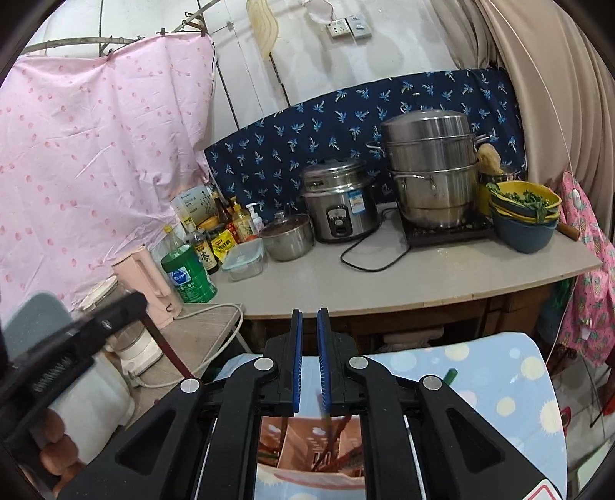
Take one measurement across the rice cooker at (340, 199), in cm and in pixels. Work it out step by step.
Real span ≈ 22.5 cm
Edges: (306, 205), (373, 194)
Span in pixels = sqrt((373 - 306)^2 + (205 - 194)^2) = 68 px
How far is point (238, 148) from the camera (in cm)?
99.4
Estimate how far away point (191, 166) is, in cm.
95.4
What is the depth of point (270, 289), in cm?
69.2
